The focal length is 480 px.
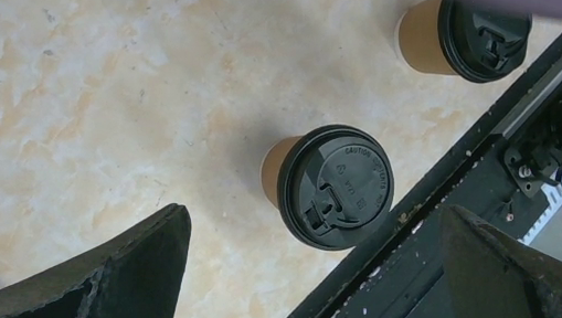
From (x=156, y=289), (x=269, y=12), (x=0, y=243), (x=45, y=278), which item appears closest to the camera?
(x=45, y=278)

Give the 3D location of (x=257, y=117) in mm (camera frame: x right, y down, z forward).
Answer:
(-19, -35, 408)

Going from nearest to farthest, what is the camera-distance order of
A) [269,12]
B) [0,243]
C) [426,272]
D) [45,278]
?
[45,278], [0,243], [269,12], [426,272]

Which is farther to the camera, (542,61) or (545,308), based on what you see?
(542,61)

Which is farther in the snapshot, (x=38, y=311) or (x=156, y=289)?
(x=156, y=289)

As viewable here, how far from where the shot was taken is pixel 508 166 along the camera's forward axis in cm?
50.5

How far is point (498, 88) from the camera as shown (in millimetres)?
501

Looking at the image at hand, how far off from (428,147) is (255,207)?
189 millimetres

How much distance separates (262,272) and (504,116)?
31.4 cm

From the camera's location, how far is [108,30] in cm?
36.0

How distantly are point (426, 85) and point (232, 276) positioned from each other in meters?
0.26

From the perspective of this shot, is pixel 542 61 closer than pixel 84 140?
No

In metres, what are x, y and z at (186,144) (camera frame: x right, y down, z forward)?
(-0.075, -0.012, 0.388)

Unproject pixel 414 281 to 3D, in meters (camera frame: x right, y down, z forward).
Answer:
(0.138, 0.125, 0.482)

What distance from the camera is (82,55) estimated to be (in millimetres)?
355

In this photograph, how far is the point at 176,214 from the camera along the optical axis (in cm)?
13.8

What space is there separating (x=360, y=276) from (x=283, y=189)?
0.614 feet

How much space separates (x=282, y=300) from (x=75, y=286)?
365mm

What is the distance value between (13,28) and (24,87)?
41 mm

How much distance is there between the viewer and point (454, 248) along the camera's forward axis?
129mm

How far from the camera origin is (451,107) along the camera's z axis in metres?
0.48

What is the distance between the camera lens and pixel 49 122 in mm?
352

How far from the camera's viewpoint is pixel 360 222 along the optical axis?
0.34 metres
